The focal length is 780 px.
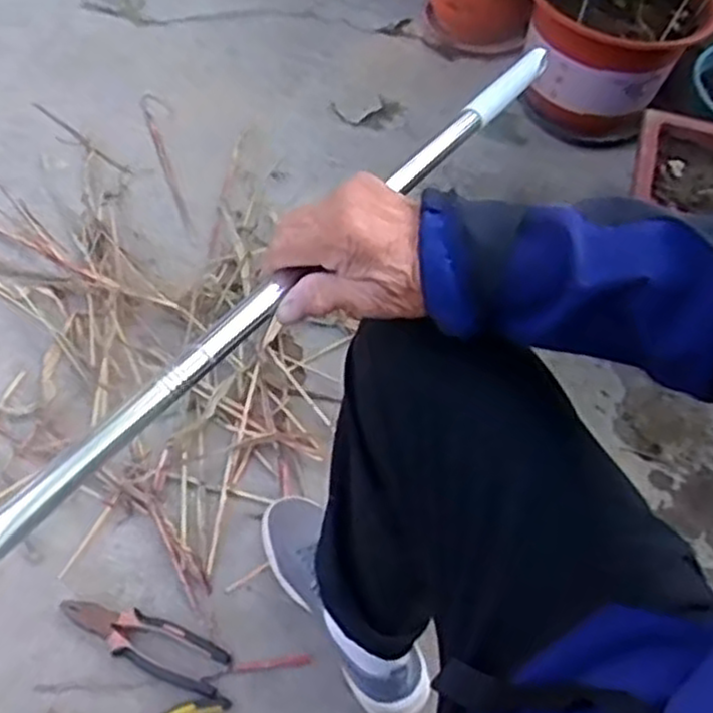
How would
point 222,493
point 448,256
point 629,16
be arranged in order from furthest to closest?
point 629,16
point 222,493
point 448,256

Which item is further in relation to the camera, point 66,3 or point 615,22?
point 66,3

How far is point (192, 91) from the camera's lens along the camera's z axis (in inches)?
57.03

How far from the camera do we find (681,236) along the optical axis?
44.4cm

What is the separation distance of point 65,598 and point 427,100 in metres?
1.110

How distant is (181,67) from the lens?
149.5cm

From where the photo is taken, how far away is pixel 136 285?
1.111 m

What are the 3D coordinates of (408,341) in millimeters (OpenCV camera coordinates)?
(37, -11, 557)

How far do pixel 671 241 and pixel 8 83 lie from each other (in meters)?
1.345

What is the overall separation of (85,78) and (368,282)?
4.007 ft

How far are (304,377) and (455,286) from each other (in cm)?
61.5

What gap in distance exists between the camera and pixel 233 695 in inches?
33.48

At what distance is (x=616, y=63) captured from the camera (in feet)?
4.455

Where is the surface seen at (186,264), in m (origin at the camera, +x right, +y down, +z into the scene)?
(-0.271, -0.147, 1.211)

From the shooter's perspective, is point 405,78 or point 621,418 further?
point 405,78

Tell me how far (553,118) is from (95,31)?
0.949 metres

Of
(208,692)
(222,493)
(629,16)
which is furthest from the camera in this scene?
(629,16)

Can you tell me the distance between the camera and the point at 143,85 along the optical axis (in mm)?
1448

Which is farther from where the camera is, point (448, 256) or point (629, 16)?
point (629, 16)

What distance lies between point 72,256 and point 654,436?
894 mm

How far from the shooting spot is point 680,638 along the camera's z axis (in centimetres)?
42.1

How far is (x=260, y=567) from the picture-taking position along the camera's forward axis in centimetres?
93.0

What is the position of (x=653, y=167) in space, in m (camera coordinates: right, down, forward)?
(0.402, -0.258, 1.070)
